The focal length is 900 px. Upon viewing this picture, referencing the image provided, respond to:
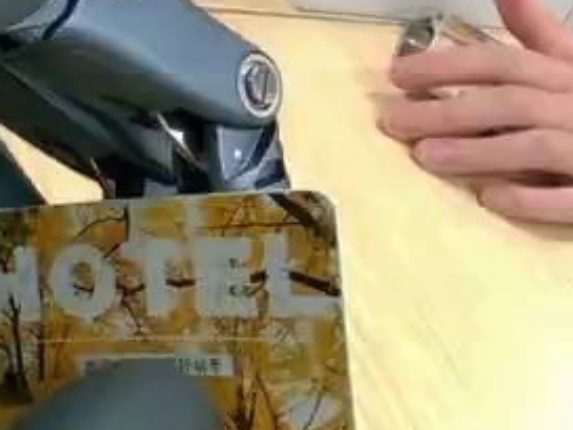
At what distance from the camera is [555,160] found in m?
0.373

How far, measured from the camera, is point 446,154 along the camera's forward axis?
0.371 m

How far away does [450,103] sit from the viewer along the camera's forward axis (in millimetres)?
376

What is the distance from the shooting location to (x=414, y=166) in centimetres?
37.2

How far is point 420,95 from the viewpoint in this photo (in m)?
0.398

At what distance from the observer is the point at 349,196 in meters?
0.329
